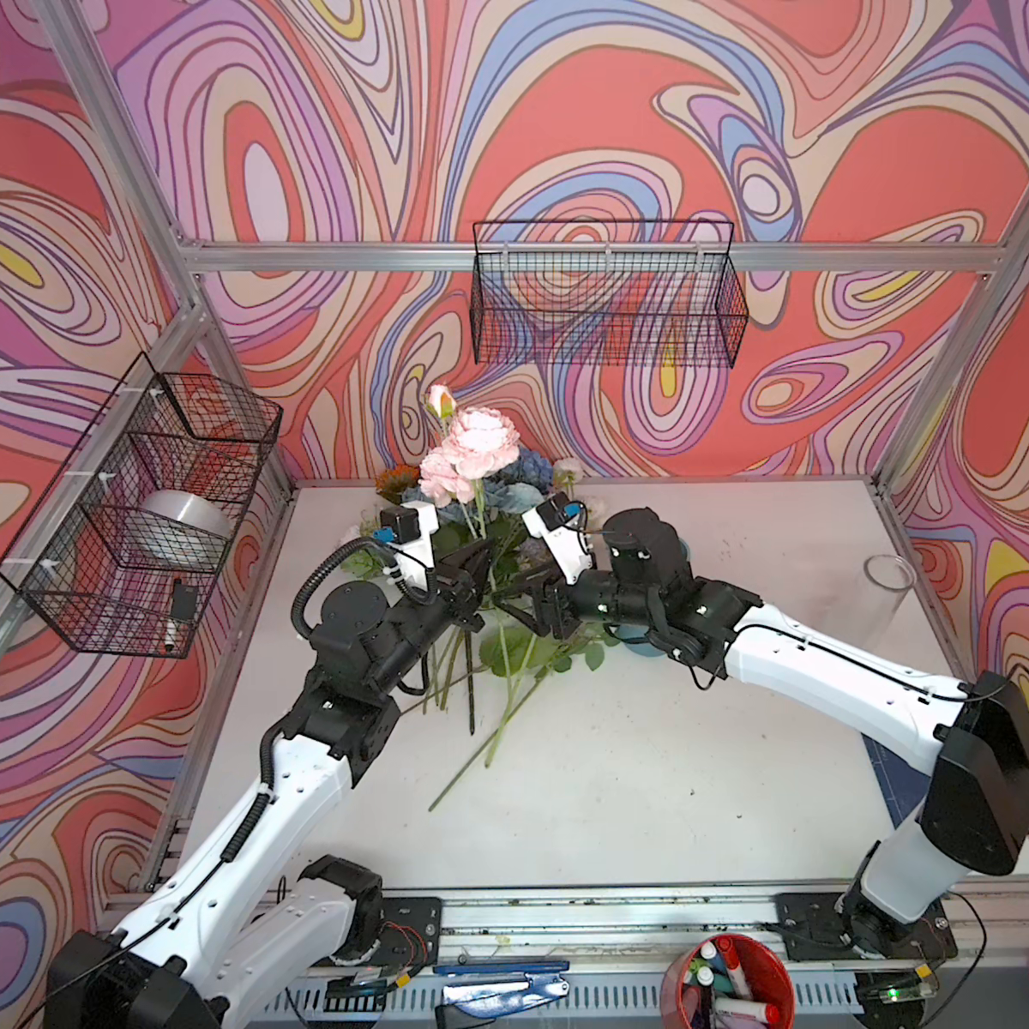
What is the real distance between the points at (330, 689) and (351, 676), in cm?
6.5
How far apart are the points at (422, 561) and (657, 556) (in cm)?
21.4
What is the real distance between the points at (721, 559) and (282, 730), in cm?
80.2
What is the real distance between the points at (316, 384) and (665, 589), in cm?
80.3
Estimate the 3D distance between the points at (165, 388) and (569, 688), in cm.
70.4
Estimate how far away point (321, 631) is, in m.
0.535
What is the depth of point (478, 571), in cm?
69.9
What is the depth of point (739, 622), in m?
0.570
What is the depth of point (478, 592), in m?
0.683
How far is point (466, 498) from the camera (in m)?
0.694
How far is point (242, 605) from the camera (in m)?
1.105
